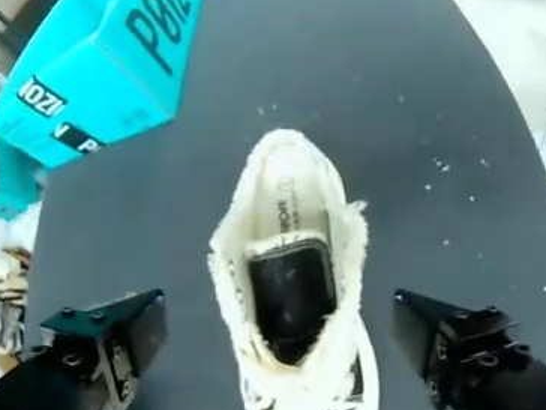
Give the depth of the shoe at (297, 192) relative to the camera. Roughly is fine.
Depth: 0.24 metres.
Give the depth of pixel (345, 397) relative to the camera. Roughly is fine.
Depth: 0.16 metres.
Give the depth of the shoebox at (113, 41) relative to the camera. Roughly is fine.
Depth: 0.27 metres.
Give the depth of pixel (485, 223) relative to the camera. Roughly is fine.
Depth: 0.22 metres.
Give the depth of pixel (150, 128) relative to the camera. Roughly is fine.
Depth: 0.39 metres.
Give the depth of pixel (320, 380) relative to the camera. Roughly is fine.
Depth: 0.15 metres.
